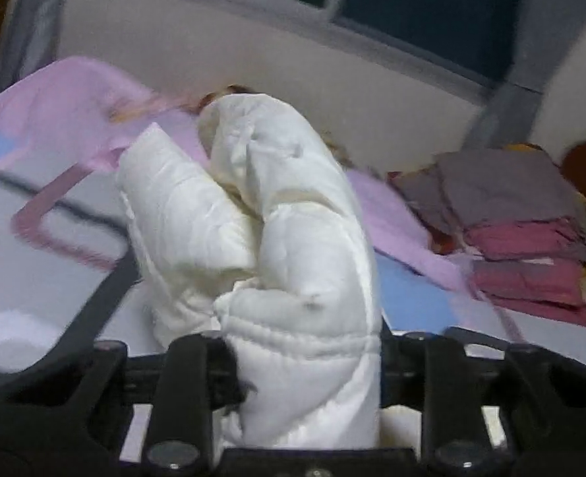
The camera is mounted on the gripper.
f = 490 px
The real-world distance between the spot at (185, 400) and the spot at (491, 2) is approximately 79.2in.
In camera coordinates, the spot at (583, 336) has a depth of 24.7in.
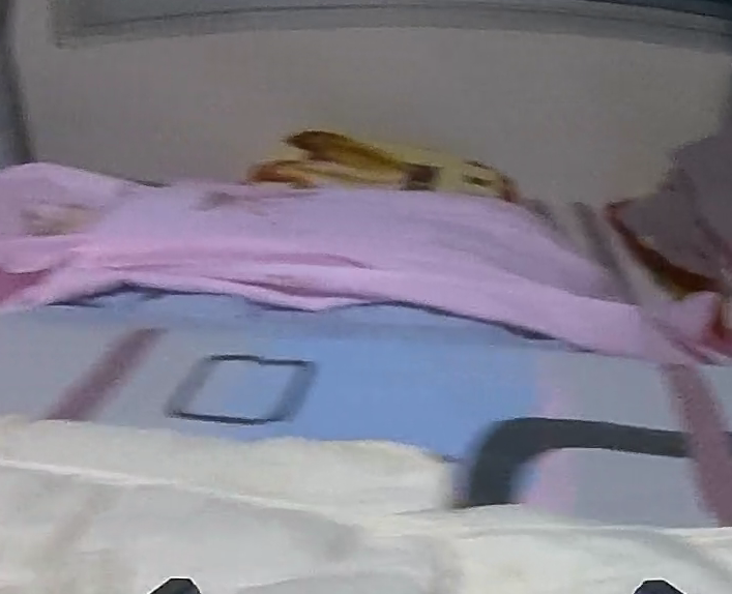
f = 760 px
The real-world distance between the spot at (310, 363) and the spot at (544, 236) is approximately 15.2in.
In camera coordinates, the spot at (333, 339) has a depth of 18.5in.
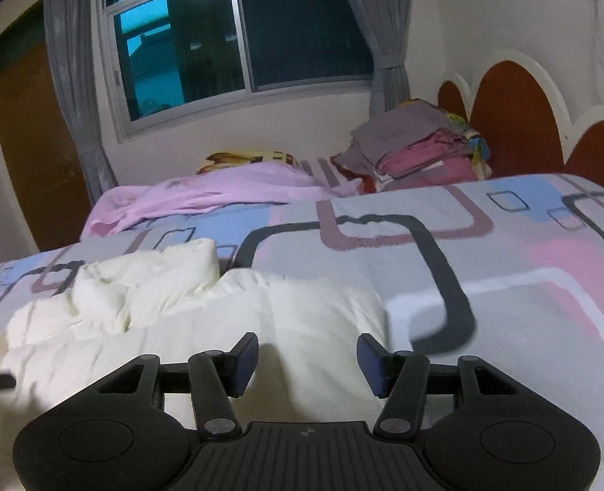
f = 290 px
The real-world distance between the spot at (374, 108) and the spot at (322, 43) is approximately 19.9in.
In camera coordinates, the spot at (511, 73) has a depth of 33.9in.
